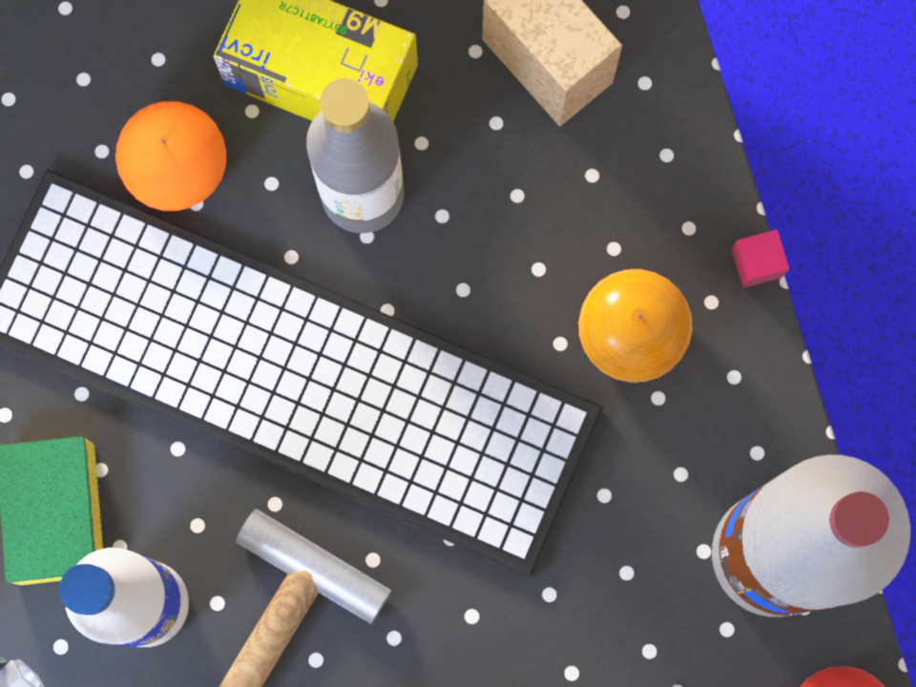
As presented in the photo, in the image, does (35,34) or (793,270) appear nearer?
(35,34)

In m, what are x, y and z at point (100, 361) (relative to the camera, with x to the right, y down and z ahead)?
(-0.252, 0.012, 1.413)

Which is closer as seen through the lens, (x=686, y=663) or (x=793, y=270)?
(x=686, y=663)

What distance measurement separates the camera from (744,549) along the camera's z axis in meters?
1.248

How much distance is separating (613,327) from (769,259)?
0.133 meters

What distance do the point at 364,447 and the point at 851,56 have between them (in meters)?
0.968

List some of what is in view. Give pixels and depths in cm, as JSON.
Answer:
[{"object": "box", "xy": [313, 53], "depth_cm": 139.2}]

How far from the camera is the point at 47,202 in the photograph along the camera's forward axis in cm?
143.2

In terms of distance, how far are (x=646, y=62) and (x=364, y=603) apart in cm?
44.3

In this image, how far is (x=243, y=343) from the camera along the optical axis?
1.414 metres

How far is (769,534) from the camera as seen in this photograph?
1.169 m

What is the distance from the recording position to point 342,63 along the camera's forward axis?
4.564 feet

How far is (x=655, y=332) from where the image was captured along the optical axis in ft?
4.465

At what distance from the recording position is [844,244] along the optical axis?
2.113m

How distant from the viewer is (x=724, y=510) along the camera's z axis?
1.411 meters

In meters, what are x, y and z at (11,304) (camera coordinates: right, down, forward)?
(-0.316, -0.027, 1.419)

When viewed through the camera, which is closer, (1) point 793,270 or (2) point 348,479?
(2) point 348,479

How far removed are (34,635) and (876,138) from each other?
3.689 ft
